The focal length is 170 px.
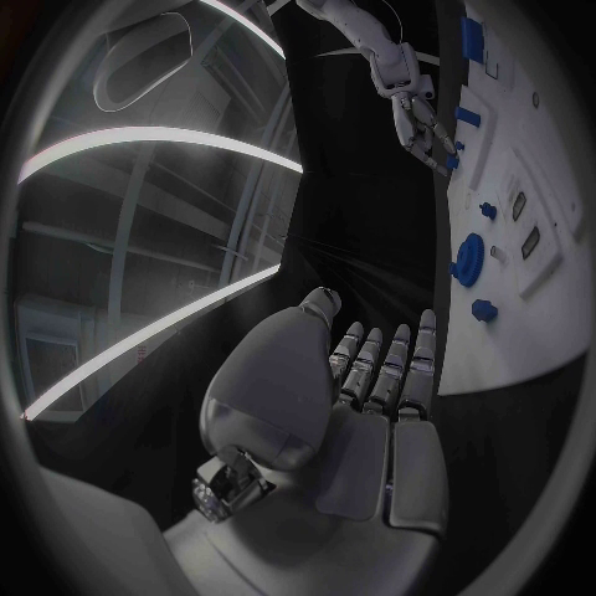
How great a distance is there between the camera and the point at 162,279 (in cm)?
182.1

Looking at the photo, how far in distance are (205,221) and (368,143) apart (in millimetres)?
1994

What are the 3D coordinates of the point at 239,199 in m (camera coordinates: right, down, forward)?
(-1.002, -1.290, 2.474)

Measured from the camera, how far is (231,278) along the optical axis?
245.6 cm

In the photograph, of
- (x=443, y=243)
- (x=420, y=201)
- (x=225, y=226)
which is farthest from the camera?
(x=225, y=226)

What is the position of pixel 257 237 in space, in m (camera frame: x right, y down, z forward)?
(-0.730, -0.824, 2.745)

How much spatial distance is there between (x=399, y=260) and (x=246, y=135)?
8.145 ft

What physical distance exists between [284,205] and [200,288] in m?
1.99

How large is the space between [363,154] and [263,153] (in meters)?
1.07

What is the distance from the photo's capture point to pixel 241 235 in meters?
2.44

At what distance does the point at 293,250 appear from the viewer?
1.45 metres

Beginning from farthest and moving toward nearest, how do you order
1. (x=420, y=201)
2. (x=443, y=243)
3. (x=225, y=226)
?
(x=225, y=226)
(x=420, y=201)
(x=443, y=243)

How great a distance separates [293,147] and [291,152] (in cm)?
9.0

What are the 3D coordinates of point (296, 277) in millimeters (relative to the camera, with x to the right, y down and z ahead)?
(-39, -135, 1327)

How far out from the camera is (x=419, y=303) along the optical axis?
0.92 metres

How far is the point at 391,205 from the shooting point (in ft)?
3.66

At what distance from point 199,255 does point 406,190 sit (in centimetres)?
247.2

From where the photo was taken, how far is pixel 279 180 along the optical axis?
2.80 metres

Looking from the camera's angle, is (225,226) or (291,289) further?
(225,226)

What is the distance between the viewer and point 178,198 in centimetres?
155.7

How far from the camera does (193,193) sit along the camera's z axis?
1.82m

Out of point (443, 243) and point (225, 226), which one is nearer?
point (443, 243)

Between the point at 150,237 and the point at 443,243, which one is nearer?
the point at 443,243
